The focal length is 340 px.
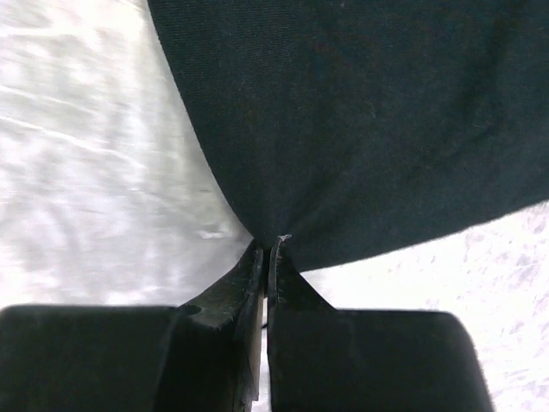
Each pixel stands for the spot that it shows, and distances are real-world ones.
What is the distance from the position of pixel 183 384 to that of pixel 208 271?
0.119m

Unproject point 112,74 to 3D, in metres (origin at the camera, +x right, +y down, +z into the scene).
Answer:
(-0.052, -0.042, 0.109)

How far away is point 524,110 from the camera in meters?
0.148

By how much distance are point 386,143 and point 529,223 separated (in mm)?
122

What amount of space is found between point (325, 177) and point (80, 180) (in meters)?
0.094

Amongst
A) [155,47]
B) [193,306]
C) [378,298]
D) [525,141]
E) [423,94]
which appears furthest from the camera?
[378,298]

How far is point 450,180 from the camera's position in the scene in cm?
16.0

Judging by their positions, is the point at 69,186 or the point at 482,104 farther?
the point at 482,104

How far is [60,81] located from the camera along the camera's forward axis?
107 mm

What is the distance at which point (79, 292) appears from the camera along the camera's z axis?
0.144 meters

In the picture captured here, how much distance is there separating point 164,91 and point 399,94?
89 mm

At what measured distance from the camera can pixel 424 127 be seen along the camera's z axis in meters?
0.144

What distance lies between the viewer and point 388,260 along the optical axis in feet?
0.594

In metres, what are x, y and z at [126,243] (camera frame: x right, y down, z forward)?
(-0.060, 0.015, 0.138)

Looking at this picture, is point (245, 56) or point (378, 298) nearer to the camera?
point (245, 56)

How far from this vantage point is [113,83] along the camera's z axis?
4.35 inches

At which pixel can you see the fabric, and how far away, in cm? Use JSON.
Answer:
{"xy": [359, 111], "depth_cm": 13.3}

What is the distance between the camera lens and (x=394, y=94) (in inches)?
5.23
